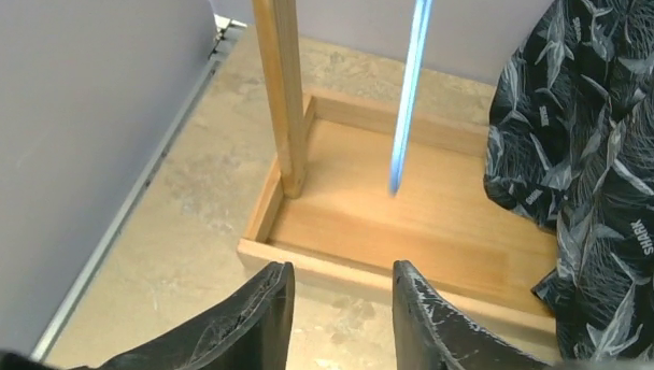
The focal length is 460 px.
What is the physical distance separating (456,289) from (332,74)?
353mm

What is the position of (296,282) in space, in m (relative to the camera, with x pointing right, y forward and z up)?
(-0.034, 0.529, -0.111)

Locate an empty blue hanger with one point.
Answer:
(418, 60)

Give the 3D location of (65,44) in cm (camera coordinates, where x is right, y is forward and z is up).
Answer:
(-25.2, 46.9, 13.5)

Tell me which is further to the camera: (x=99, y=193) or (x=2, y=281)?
(x=99, y=193)

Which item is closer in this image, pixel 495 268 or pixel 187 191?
pixel 495 268

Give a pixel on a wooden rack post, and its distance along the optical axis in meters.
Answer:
(273, 60), 0.377 meters

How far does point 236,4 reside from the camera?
28.12 inches

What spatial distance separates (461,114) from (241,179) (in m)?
0.315

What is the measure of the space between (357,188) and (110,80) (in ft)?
1.017

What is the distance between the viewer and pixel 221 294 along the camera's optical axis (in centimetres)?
52.3

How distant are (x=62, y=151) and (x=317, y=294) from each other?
306mm

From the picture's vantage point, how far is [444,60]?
663 mm

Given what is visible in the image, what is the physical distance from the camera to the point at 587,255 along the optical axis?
14.57 inches

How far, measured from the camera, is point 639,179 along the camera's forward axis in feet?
1.058

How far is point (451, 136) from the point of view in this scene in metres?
0.585

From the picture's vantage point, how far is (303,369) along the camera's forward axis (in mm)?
482

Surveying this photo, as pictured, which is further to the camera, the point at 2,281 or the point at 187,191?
the point at 187,191

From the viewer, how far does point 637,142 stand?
1.044 ft

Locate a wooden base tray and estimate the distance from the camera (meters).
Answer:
(409,222), 0.558 meters
